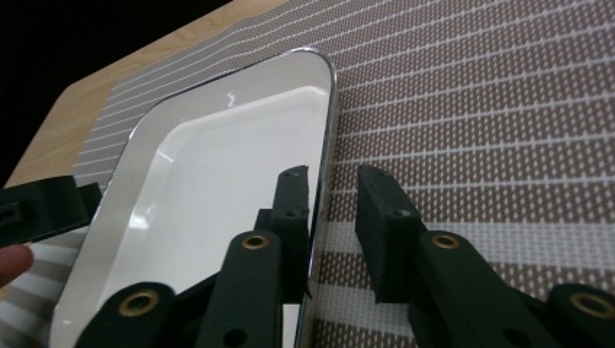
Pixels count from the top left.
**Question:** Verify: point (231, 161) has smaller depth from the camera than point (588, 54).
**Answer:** No.

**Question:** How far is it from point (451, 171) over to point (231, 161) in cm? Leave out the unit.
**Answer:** 10.8

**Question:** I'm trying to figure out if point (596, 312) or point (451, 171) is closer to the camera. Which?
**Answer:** point (596, 312)

